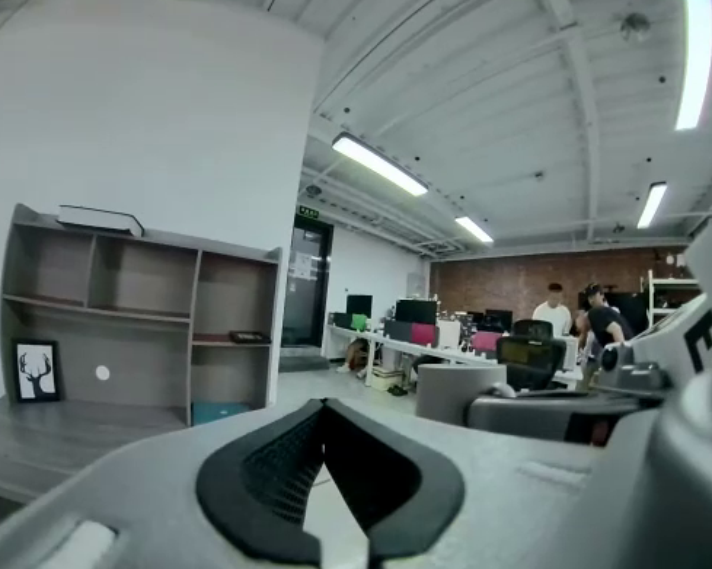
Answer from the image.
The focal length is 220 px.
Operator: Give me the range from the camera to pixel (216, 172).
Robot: 0.668 m
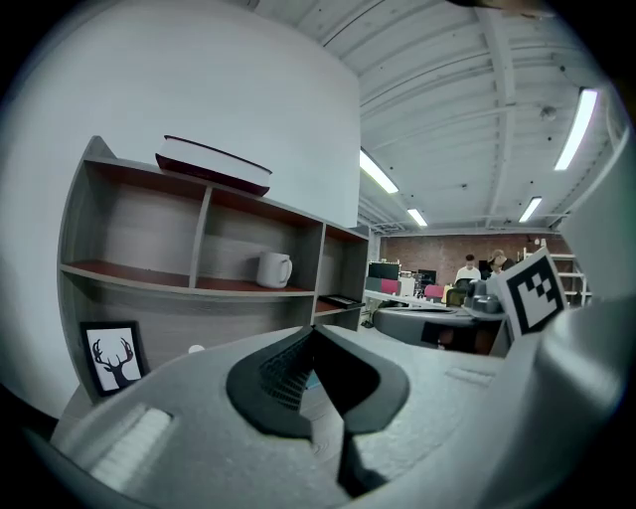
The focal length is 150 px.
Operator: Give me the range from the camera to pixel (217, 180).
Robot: 0.247 m
